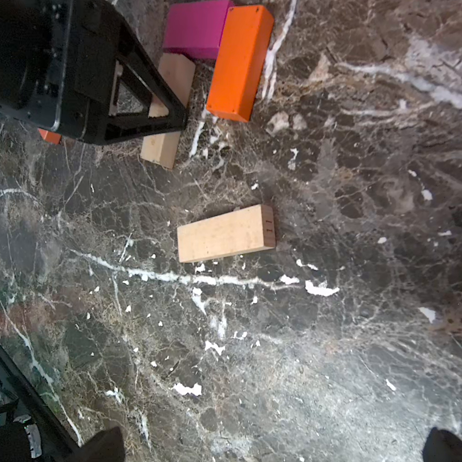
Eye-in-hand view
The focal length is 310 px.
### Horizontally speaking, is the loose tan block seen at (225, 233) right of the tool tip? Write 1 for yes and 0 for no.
0

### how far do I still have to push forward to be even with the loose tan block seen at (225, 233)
approx. 5.1 in

